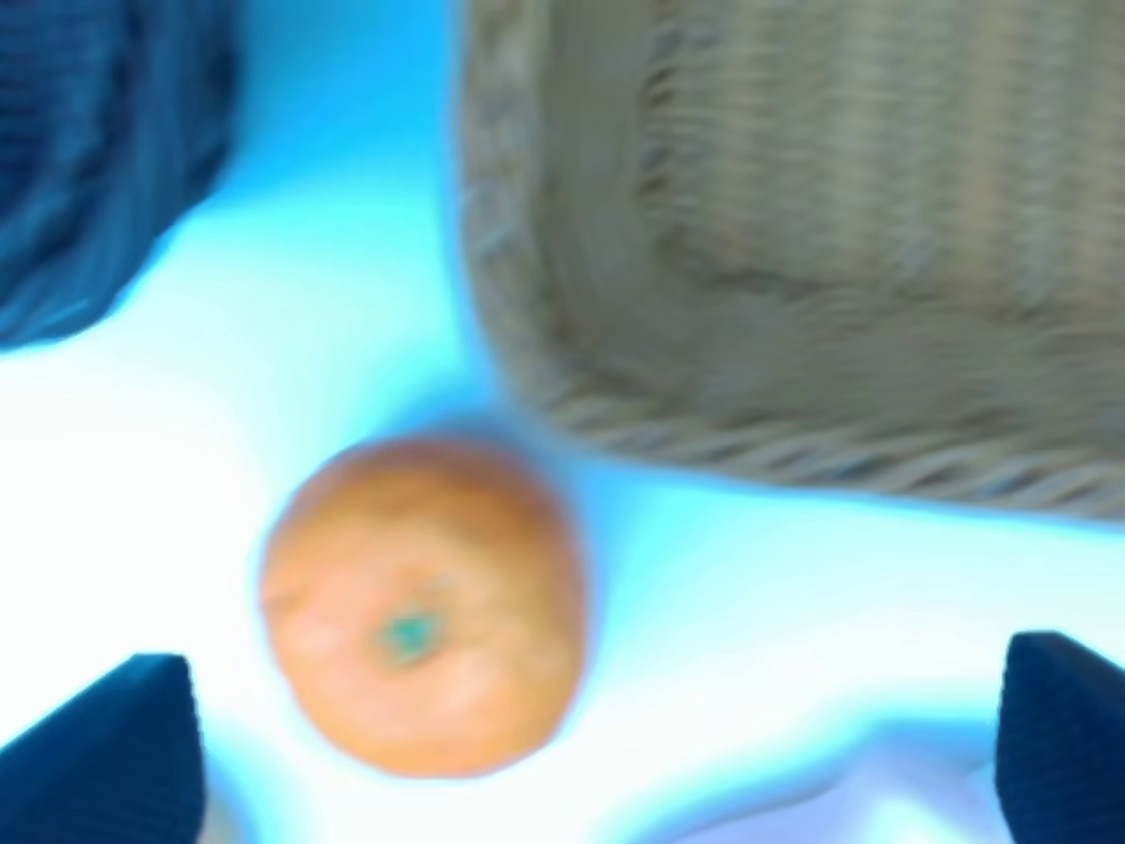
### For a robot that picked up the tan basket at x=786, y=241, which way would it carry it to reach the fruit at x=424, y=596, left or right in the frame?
left

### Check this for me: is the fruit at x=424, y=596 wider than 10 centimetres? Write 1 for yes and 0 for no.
0

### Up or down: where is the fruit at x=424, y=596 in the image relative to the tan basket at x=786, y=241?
down

